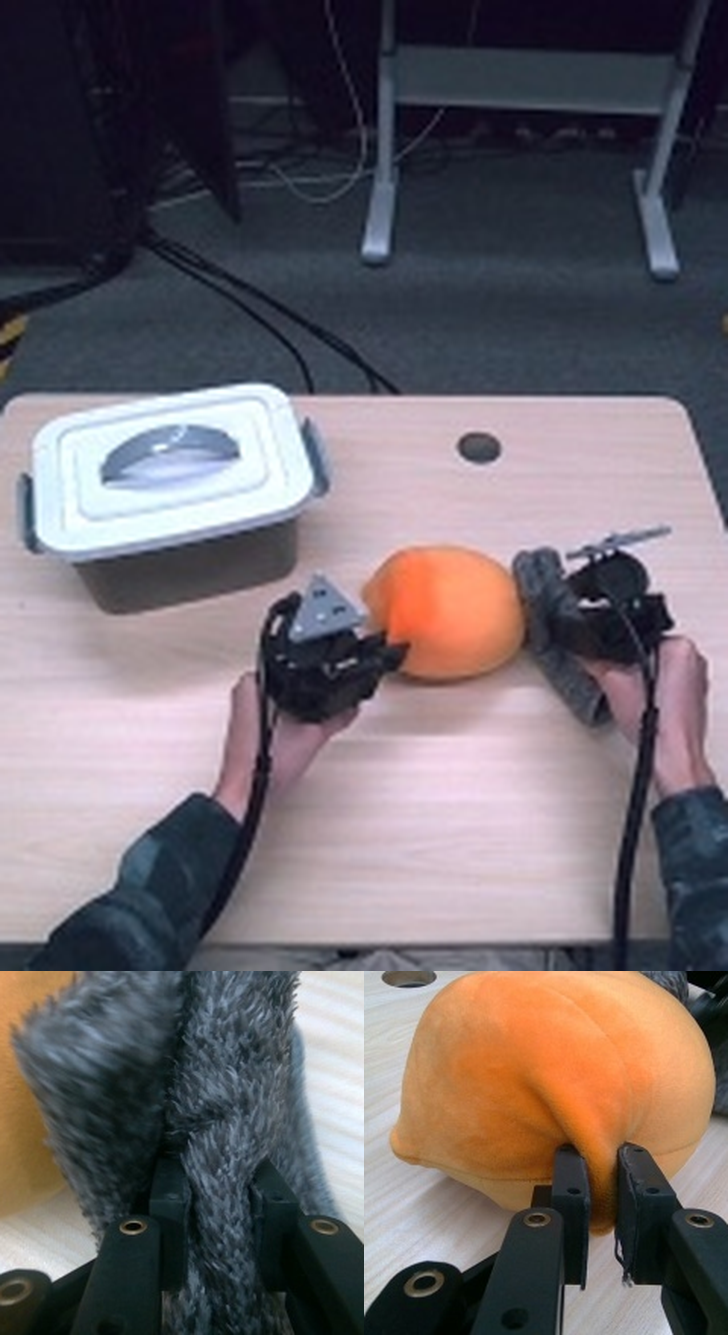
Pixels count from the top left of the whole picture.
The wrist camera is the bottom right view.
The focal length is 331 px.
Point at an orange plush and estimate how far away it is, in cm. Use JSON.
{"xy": [552, 1085], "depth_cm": 9.0}
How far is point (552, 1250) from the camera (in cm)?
6.2
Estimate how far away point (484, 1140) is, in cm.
10.4
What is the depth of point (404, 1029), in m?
0.261
